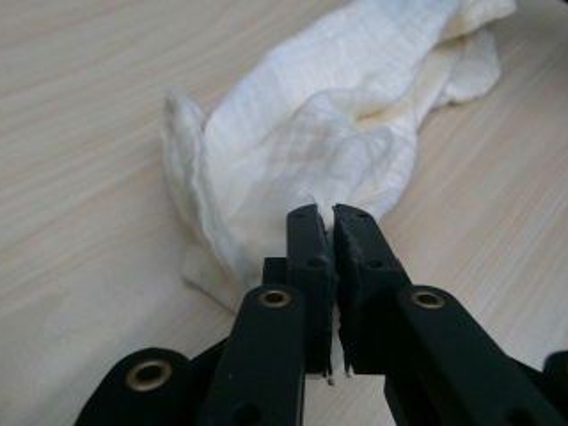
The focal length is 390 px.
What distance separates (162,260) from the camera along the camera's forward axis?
6.31 inches

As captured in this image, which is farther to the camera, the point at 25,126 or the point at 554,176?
the point at 554,176

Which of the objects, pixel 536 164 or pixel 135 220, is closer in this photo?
pixel 135 220

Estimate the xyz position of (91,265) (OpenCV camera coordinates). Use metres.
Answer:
(-0.077, 0.021, 0.156)

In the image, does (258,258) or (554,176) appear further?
(554,176)

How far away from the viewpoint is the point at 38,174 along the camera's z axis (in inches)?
6.81

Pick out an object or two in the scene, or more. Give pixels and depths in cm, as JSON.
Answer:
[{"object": "cloth", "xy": [316, 134], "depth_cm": 15.6}]

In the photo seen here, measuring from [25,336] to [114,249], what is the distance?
43mm

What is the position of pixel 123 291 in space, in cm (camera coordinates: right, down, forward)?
(-6.3, 3.1, 15.2)

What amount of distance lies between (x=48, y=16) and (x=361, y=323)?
0.832 feet

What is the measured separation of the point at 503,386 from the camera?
0.167ft

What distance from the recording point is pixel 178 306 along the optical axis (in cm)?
15.2

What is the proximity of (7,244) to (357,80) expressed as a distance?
0.559 feet

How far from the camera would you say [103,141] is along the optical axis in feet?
0.613

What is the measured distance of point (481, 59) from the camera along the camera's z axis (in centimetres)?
24.6

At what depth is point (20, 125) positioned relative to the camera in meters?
0.185

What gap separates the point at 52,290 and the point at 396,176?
14.7cm

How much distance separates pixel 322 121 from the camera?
0.159 meters
